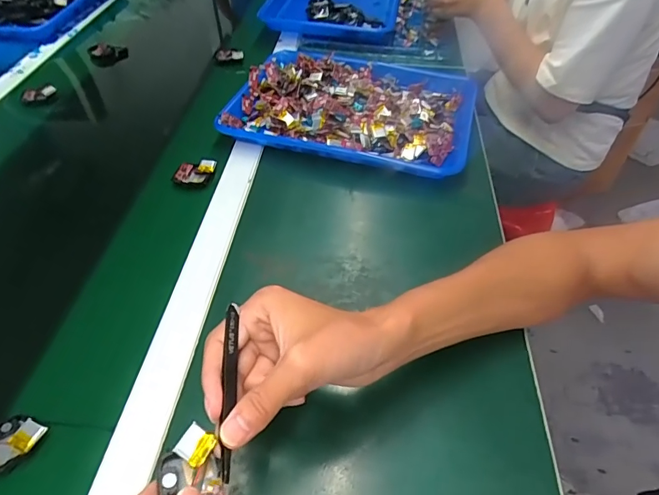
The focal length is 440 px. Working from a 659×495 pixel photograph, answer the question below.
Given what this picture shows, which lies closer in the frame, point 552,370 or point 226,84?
point 226,84

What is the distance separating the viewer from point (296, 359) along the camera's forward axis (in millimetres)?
264

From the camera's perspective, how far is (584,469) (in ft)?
3.213

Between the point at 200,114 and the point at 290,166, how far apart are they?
0.715 ft

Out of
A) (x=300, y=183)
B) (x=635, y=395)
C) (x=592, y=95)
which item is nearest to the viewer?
(x=300, y=183)

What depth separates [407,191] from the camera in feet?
1.777

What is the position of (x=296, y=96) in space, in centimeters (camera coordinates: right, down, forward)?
(-4.7, -21.7, 62.8)

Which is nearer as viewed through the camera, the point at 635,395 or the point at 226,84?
the point at 226,84

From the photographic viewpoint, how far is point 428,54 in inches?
30.11

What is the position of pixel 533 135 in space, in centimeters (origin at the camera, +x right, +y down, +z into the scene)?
(38.9, -21.4, 83.5)

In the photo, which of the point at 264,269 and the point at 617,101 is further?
the point at 617,101

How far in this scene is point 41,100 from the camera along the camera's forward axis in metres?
0.683

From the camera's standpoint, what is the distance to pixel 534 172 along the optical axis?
86.3cm

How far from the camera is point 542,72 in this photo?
27.35 inches

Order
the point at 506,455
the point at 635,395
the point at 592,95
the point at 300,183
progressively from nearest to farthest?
the point at 506,455, the point at 300,183, the point at 592,95, the point at 635,395

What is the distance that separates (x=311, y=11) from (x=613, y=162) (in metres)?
1.196

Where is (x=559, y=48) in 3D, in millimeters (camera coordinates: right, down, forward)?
(366, -317, 695)

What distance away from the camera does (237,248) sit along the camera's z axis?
467 millimetres

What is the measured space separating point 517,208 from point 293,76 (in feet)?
2.070

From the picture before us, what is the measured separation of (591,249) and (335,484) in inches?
11.45

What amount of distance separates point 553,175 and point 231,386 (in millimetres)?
813

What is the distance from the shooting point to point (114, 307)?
56.7cm

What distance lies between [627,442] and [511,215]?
1.909 feet
